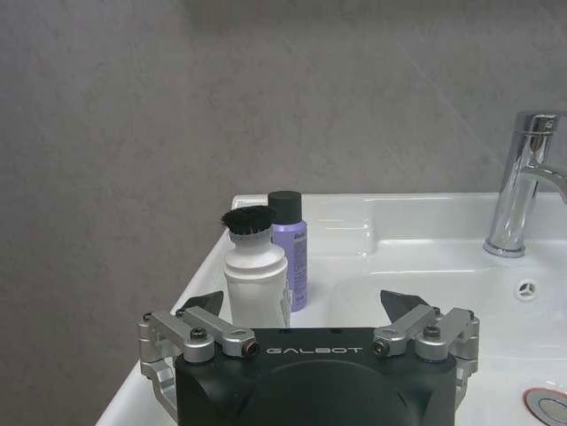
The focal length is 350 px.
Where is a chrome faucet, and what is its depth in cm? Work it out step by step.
Position in the image: (523, 187)
Endpoints: (516, 257), (554, 110)
Apparent size = √((554 − 516)² + (257 − 110)²) = 152 px
Physical size ≈ 18.9 cm
Distance = focal length × physical size / apparent size = 350 × 18.9 / 152 = 43.5 cm
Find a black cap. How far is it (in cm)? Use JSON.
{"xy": [285, 208], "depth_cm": 32.4}
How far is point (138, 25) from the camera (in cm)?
48.0
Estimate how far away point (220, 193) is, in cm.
54.7
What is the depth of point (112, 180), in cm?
55.4
